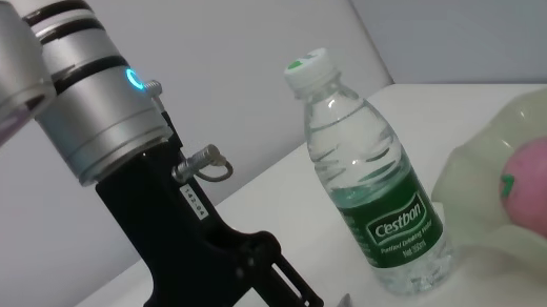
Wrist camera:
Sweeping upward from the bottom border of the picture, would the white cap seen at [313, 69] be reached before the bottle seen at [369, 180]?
no
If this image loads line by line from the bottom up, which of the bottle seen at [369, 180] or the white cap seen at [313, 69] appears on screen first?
the bottle
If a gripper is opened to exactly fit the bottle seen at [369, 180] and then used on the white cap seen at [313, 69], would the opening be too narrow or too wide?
too wide
